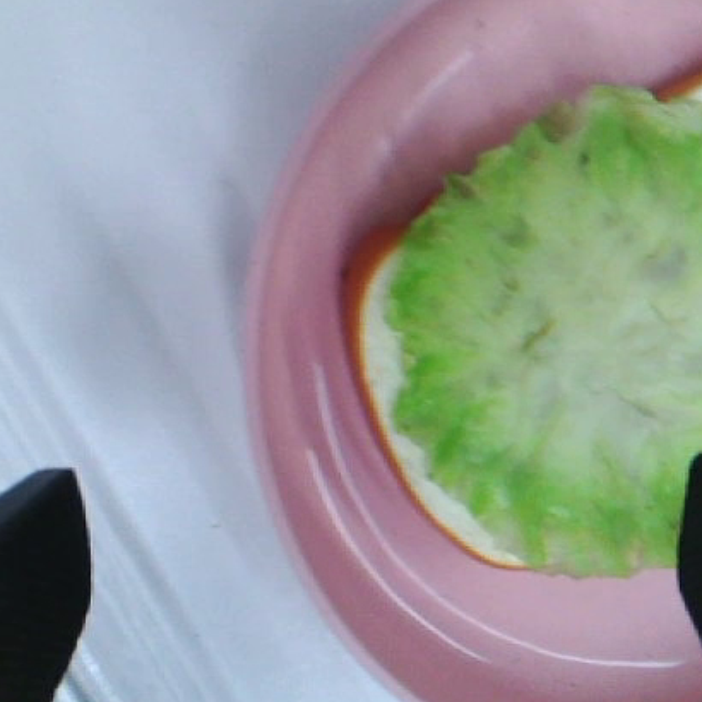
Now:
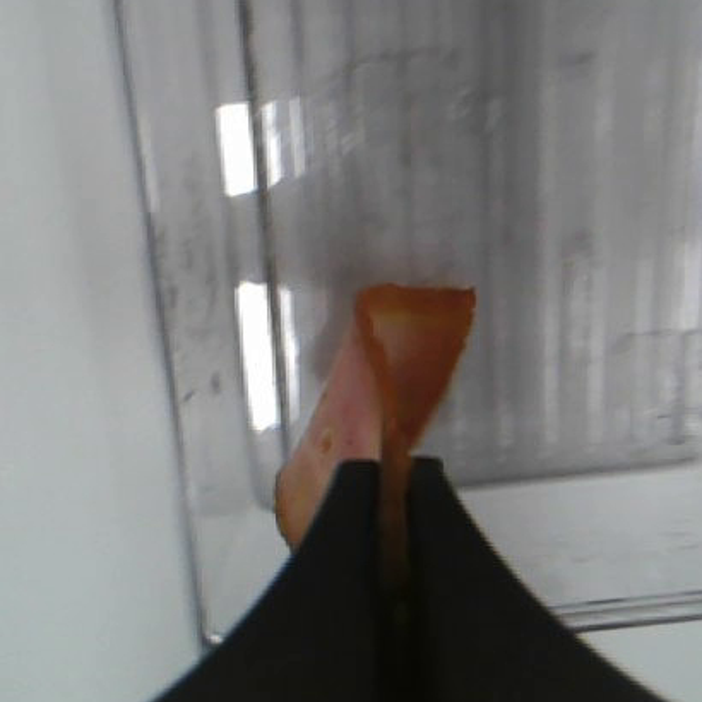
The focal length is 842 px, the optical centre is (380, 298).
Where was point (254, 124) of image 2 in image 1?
out of view
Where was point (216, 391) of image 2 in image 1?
out of view
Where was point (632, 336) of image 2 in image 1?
out of view
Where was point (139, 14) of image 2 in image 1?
out of view
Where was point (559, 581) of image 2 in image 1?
out of view
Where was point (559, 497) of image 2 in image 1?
out of view
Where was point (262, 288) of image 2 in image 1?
out of view
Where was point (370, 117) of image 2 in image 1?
out of view
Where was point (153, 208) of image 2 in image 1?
out of view
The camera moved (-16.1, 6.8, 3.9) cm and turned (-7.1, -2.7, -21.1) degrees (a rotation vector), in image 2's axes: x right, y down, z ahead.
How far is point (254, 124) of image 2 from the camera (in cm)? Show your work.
In image 1: out of view, so can't triangulate
Depth ≈ 18.7 cm
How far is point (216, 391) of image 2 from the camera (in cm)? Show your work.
In image 1: out of view, so can't triangulate
Depth ≈ 20.5 cm
